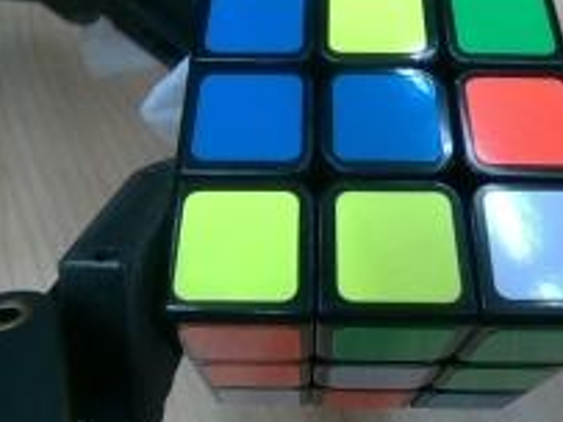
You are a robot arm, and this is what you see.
Q: Is it pixel <334, 292> or pixel <298, 376> that's closer to the camera? Tell me briefly.
A: Going with pixel <334, 292>.
Q: Estimate how far from the lens the scrambled puzzle cube seen at <386, 167> is. Tell me briefly.
A: Approximately 7.0 cm.
Q: The scrambled puzzle cube seen at <386, 167> is how far from pixel <1, 129>? Tell me briefly.
A: 17.8 cm or so.
Q: Range to pixel <4, 209>? Tell me briefly.
A: Maybe 19.3 cm.
Q: Which of the two, pixel <334, 351> or pixel <1, 129>, is further from the camera? Tell me briefly.
A: It would be pixel <1, 129>.
Q: From the viewpoint of this shot, is pixel <256, 56> under 20 cm away? True or false?
A: true
